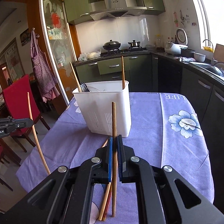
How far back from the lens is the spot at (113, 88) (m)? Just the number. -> 0.281
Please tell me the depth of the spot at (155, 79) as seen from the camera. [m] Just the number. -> 1.545
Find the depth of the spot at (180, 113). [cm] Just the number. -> 34.7
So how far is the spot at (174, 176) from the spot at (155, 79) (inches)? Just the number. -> 67.8
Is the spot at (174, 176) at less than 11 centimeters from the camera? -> yes
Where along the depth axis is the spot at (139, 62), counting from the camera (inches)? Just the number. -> 60.3
